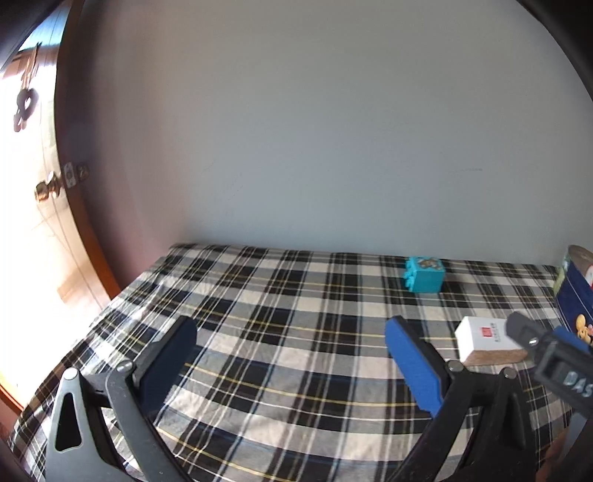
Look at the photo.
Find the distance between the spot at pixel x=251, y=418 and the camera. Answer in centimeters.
12.9
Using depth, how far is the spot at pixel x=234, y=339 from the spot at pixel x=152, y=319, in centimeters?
11.1
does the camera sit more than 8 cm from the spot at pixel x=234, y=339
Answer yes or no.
Yes
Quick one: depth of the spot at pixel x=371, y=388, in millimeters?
142
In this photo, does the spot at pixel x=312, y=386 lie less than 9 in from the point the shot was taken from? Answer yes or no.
Yes
